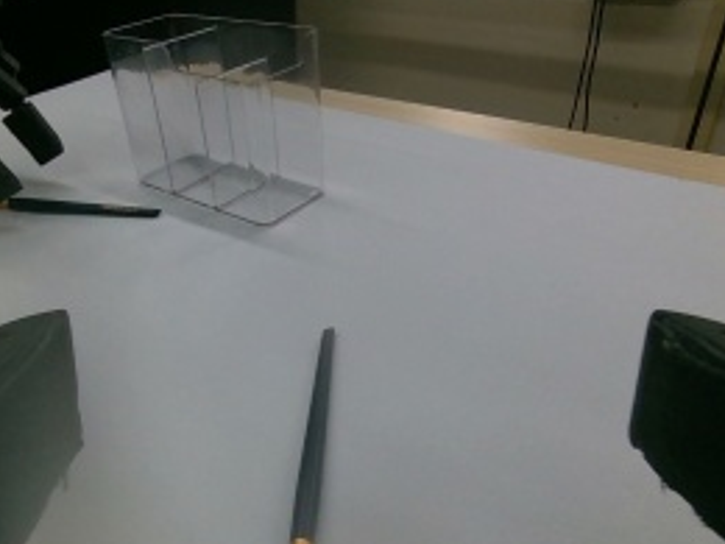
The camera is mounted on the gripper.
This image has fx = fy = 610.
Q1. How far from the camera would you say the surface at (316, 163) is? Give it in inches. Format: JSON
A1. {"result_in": 14.7}

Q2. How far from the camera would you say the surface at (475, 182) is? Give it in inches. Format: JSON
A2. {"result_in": 15.8}

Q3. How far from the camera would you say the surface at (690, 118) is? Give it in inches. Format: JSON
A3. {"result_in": 56.8}

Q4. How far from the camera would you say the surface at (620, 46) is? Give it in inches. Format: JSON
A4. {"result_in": 56.8}

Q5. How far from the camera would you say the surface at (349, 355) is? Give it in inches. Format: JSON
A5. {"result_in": 10.3}

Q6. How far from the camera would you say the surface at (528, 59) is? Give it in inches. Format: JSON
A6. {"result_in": 61.1}

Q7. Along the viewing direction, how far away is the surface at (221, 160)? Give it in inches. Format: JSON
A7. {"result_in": 13.6}

